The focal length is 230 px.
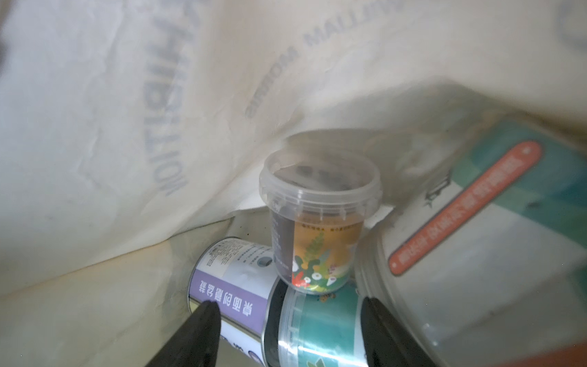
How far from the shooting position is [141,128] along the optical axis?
75 millimetres

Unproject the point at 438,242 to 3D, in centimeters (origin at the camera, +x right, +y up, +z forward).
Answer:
(5.1, -1.9, 8.2)

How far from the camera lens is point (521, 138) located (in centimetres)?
7.4

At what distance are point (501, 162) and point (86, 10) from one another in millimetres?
121

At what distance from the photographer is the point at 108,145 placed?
74 mm

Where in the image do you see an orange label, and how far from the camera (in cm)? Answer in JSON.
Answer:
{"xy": [315, 223], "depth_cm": 11.3}

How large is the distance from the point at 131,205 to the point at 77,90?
52 millimetres

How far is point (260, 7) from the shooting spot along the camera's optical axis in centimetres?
6.5

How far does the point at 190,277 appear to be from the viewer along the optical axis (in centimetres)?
18.3

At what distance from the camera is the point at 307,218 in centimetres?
11.2

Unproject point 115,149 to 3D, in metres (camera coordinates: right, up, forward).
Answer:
(-0.060, 0.011, 0.076)

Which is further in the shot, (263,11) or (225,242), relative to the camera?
(225,242)

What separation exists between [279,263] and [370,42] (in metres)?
0.12

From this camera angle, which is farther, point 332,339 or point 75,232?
point 332,339

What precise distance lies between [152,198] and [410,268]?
0.11m

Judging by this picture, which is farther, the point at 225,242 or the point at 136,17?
the point at 225,242

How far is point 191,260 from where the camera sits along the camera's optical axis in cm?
18.7

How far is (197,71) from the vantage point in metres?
0.07
